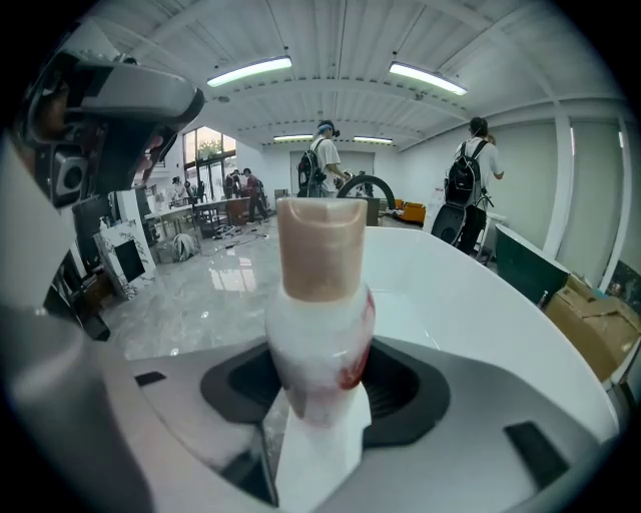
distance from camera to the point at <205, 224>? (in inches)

~116.5 inches.

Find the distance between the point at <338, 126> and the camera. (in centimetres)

~371.2 centimetres.

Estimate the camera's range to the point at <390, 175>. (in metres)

~5.565 metres.

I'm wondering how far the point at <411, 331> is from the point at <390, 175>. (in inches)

~263.3 inches.

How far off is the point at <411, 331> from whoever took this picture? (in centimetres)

~72.6 centimetres.

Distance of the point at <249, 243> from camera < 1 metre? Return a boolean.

False

